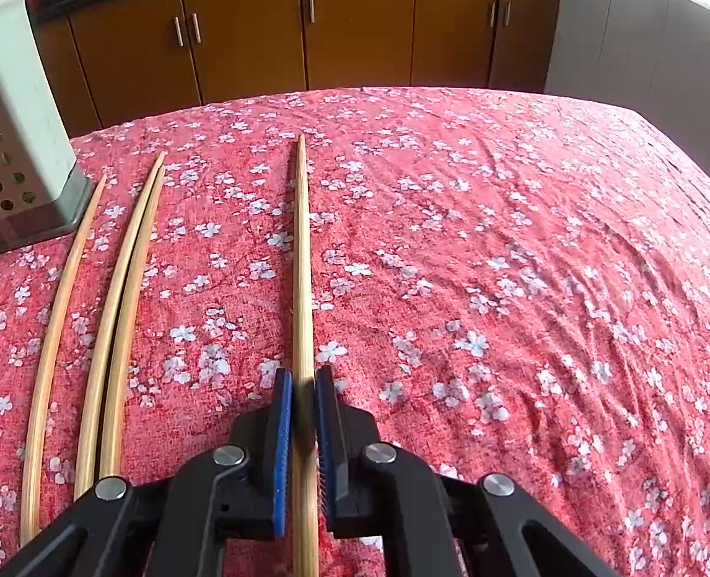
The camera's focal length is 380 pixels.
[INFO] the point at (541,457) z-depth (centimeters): 11.6
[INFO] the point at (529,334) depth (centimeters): 14.8
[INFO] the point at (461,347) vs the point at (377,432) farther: point at (461,347)
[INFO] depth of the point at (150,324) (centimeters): 14.2
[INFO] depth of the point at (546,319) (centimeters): 15.4
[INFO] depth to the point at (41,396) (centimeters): 10.9
